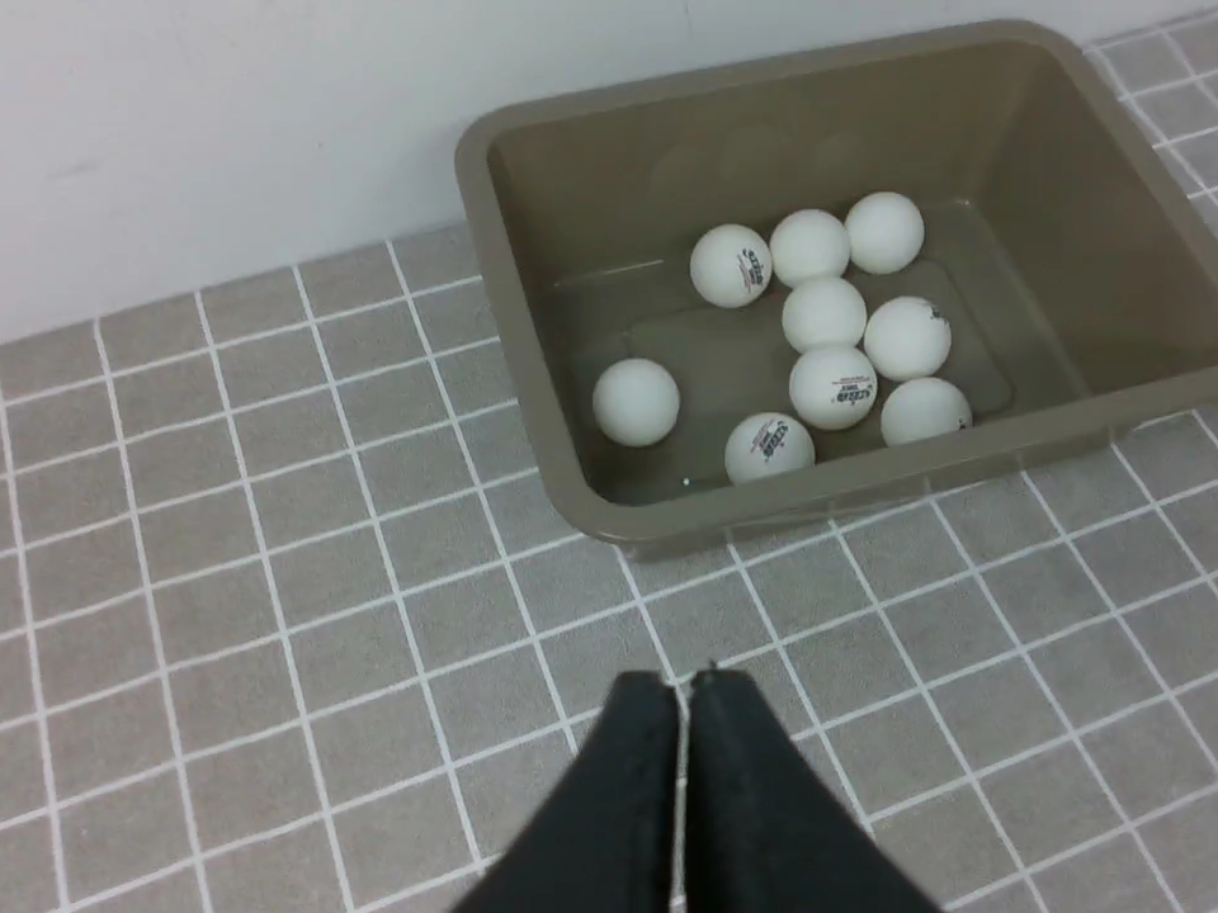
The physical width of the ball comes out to 39 mm.
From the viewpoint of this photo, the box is 511 mm away.
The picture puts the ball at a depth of 539 mm.
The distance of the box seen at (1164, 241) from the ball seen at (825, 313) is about 151 mm.
